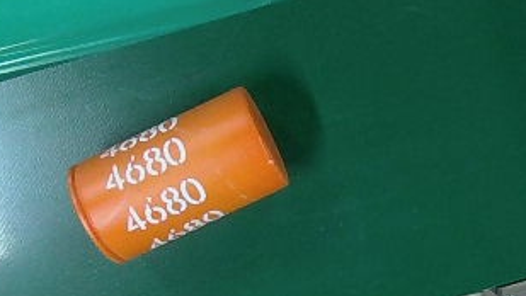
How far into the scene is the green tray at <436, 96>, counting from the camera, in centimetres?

about 35.2 centimetres

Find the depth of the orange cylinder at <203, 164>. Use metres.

about 0.322 metres

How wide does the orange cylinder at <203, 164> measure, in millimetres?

about 46 millimetres

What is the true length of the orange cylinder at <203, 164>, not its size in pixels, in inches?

about 3.4 inches

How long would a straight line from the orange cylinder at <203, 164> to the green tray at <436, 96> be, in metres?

about 0.108 metres

